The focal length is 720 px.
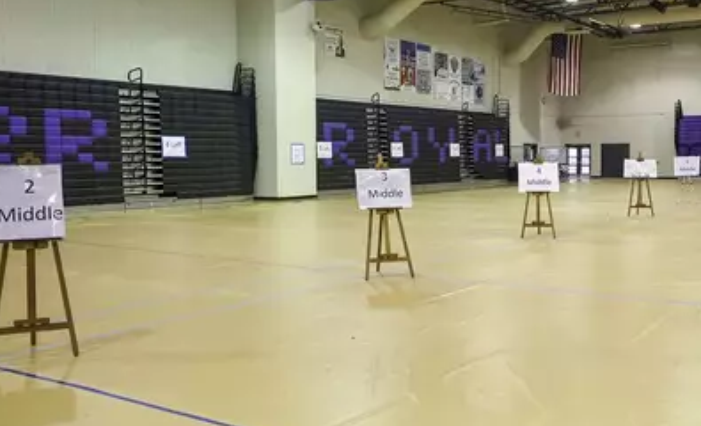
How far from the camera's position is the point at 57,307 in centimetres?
552

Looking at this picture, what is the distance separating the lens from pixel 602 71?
2875 centimetres

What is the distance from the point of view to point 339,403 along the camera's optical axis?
3.18m

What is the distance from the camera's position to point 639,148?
28056 millimetres

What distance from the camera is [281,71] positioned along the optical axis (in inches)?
663

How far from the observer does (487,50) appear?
82.6ft

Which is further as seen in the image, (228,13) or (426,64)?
(426,64)

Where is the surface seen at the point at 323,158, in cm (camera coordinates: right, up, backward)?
(-65, 139, -1876)

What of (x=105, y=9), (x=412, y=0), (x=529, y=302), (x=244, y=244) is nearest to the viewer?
(x=529, y=302)

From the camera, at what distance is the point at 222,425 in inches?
118

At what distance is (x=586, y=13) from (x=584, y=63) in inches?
238

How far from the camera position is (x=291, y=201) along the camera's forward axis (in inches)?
675

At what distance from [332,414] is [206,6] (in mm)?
14662

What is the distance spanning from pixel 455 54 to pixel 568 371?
21.2m

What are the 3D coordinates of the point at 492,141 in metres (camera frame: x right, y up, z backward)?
(5.05, 2.55, -25.19)

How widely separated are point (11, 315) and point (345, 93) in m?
15.1

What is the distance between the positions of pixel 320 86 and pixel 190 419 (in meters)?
16.5

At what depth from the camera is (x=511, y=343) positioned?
13.3ft

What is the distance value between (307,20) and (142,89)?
4.31m

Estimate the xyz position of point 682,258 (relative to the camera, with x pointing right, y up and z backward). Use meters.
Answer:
(3.43, -0.47, -7.13)

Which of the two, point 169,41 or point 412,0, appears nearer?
point 169,41

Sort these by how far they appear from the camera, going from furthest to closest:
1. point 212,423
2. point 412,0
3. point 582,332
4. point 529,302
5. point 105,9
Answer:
point 412,0
point 105,9
point 529,302
point 582,332
point 212,423
